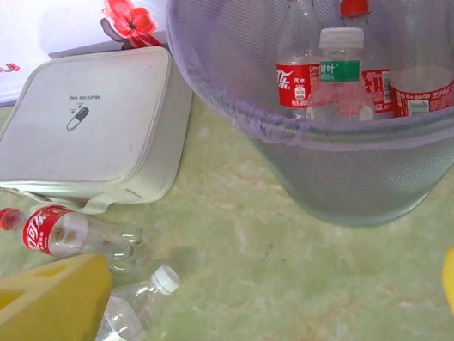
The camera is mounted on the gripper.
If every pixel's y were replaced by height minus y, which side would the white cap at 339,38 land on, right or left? right
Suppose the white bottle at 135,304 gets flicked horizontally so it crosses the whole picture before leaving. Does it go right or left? right
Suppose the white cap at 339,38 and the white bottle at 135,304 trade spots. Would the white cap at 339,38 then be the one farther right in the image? no
